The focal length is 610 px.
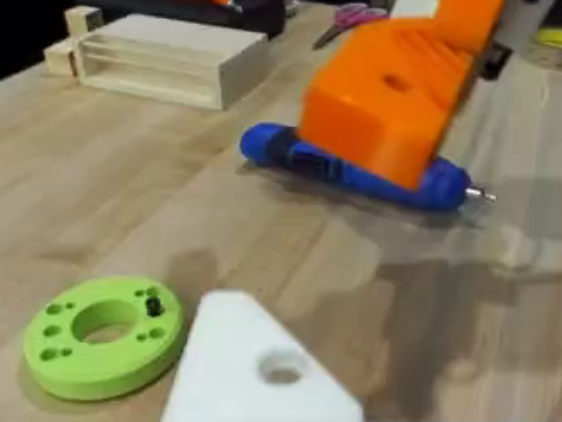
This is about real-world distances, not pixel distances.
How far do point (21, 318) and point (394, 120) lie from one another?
33.2 centimetres

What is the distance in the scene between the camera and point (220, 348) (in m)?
0.137

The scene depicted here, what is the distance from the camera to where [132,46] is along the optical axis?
0.701m

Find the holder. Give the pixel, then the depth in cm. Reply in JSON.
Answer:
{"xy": [265, 387], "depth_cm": 12.7}

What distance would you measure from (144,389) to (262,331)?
0.242 meters

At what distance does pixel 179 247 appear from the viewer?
471 mm

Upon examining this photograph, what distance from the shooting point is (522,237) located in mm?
464

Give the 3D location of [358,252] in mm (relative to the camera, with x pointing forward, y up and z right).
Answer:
(456, -31, 58)

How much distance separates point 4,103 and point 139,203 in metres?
0.270

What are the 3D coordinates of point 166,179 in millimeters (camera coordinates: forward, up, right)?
(554, 27, -99)

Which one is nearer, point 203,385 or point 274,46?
point 203,385

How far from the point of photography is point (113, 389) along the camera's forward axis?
0.350 m

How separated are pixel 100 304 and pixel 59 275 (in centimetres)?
6.8

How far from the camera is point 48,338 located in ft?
1.217

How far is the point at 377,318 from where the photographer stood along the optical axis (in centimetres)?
39.7

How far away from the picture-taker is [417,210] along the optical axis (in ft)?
1.639

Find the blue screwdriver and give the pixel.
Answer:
[351,173]

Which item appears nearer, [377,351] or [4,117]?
[377,351]

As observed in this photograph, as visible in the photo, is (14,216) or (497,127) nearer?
(14,216)
